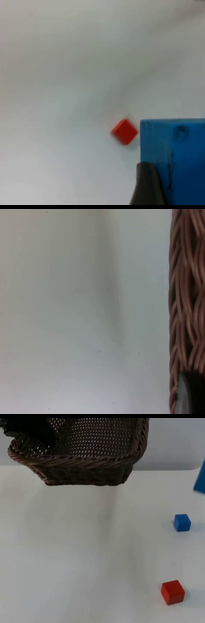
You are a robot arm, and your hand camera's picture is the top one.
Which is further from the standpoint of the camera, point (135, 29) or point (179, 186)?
point (135, 29)

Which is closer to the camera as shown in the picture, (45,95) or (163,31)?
(45,95)

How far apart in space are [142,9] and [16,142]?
0.301 metres

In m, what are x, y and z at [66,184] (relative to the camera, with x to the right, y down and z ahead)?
(-0.054, 0.122, 0.390)

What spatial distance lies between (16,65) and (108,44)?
0.486 feet

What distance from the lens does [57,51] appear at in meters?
0.416

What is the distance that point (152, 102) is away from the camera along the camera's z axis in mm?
436

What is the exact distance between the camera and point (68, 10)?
1.405 feet

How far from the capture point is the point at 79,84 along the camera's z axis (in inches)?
16.36

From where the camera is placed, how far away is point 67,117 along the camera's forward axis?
15.92 inches

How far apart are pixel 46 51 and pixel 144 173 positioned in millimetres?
347

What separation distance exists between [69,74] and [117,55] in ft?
0.284

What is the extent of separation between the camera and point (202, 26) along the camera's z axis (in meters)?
0.473

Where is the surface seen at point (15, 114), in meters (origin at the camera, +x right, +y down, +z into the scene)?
(-0.128, 0.018, 0.391)

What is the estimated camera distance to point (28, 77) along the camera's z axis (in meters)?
0.402

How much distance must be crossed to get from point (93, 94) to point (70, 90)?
0.038m

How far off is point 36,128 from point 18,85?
0.070 metres

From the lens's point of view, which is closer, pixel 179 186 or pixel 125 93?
pixel 179 186

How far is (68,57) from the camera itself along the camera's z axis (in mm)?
418

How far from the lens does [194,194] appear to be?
3.42 inches

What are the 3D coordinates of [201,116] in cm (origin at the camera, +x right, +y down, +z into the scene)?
(17.3, 2.5, 45.0)

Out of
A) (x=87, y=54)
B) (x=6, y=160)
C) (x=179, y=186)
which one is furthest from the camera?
(x=87, y=54)

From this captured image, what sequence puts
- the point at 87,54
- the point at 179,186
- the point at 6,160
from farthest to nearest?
the point at 87,54 → the point at 6,160 → the point at 179,186
